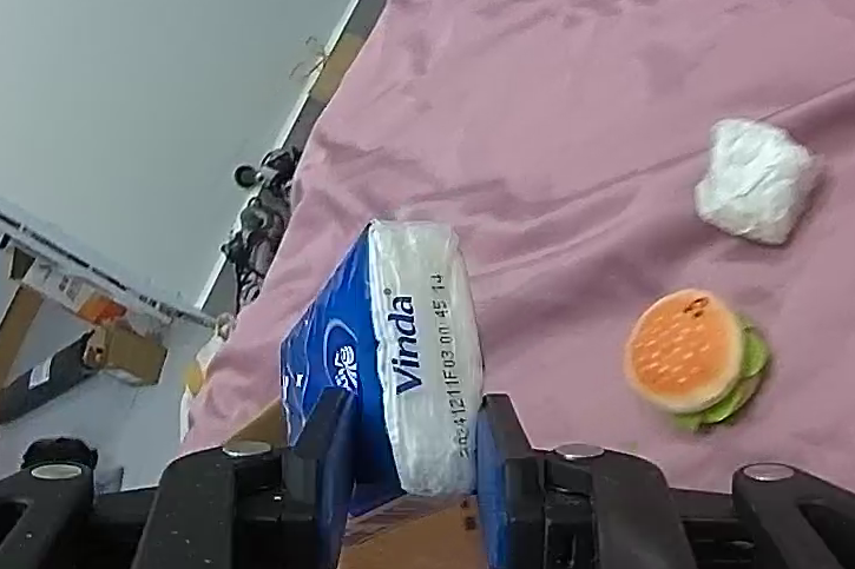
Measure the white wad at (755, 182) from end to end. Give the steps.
Actual size ≈ 4.4 cm
Edge pixels: (737, 237), (774, 126)
Size in pixels = √((774 − 737)² + (237 − 126)²) = 117 px
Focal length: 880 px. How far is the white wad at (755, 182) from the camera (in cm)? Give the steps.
Depth = focal length × actual size ÷ size in pixels = 880 × 4.4 ÷ 117 = 33.1 cm
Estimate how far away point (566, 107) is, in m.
0.468
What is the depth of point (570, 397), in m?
0.370
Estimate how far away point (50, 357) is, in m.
2.109
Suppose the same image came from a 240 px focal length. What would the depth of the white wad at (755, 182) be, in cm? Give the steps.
Depth = focal length × actual size ÷ size in pixels = 240 × 4.4 ÷ 117 = 9.0 cm
